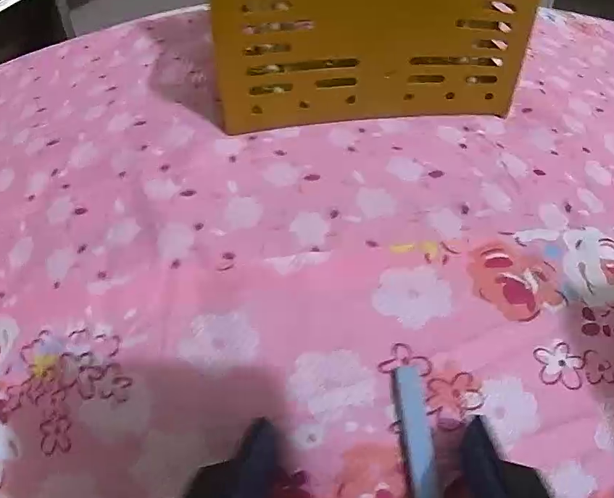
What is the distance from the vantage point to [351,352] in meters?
0.136

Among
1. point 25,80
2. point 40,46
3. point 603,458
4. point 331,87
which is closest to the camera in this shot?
point 603,458

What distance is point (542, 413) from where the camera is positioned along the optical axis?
0.119 m

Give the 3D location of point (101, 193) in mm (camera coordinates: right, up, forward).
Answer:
(-94, 28, 191)

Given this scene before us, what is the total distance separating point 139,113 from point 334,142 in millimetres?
112

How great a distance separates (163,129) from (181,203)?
59mm

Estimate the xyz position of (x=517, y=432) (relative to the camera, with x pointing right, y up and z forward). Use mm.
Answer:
(63, -54, 116)

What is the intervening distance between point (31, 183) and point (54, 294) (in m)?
0.083

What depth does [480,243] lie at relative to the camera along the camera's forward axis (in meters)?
0.163

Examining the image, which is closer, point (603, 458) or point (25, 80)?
point (603, 458)

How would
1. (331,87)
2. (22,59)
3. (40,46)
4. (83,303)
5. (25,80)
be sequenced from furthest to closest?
(40,46) > (22,59) > (25,80) > (331,87) > (83,303)

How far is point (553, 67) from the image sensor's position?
26.5 cm

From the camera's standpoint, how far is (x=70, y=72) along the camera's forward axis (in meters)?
0.281

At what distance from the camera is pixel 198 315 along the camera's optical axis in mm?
148

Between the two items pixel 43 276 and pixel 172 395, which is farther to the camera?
pixel 43 276

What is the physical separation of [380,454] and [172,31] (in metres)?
0.318

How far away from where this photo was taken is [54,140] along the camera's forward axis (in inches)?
8.82

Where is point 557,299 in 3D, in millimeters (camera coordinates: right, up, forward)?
(91, -16, 145)

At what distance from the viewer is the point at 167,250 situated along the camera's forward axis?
0.546 ft

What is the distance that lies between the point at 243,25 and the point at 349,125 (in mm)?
72

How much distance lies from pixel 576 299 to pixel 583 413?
4.6cm

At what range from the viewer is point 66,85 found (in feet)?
0.879

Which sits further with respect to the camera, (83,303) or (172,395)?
(83,303)
